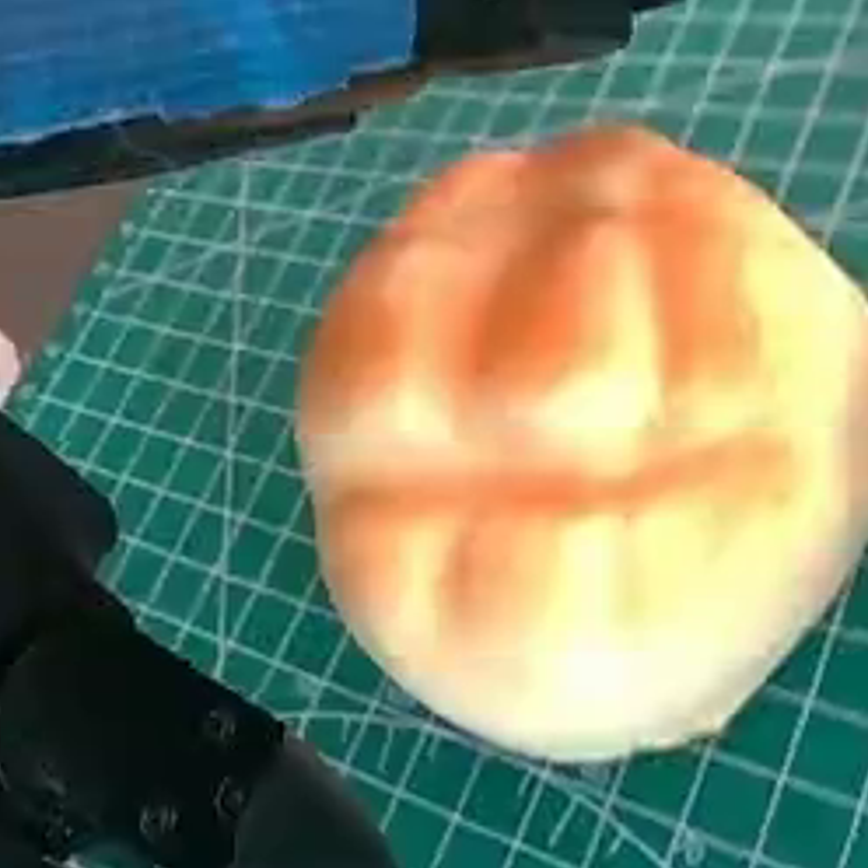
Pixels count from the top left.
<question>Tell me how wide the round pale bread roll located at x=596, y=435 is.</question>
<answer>About 72 mm, judging by the image.</answer>
